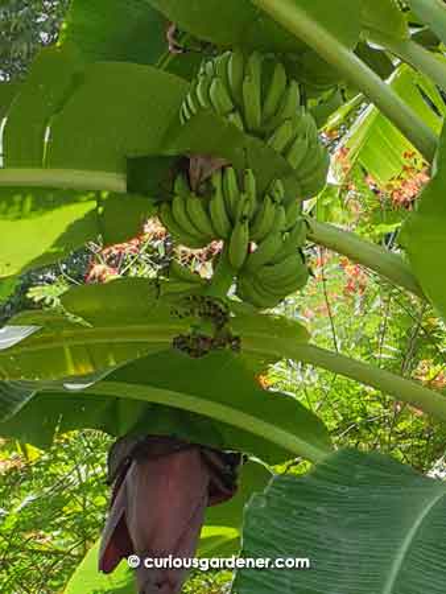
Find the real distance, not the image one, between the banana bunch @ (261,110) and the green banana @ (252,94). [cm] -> about 4.4 cm
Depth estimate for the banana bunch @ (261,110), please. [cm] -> about 240.7 cm
